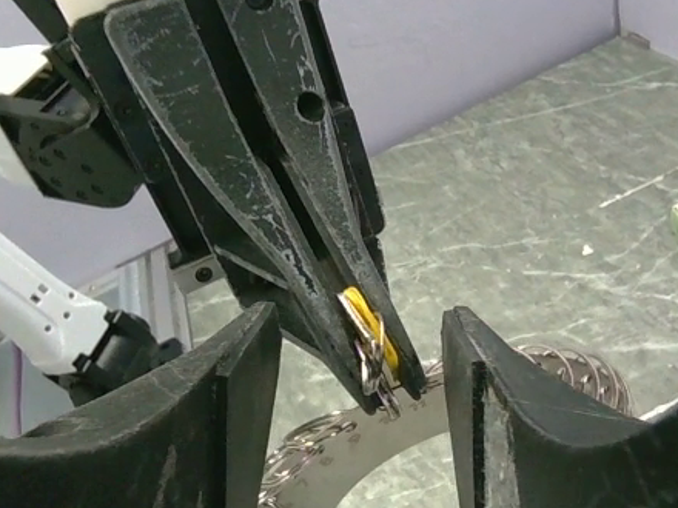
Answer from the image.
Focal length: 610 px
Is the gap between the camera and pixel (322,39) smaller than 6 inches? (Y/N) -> N
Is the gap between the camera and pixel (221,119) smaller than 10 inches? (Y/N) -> Y
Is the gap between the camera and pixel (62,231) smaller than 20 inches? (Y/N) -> N
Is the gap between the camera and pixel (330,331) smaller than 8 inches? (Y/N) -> Y
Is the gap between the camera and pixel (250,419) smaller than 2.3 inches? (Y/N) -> N
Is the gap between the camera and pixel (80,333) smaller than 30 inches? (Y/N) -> Y
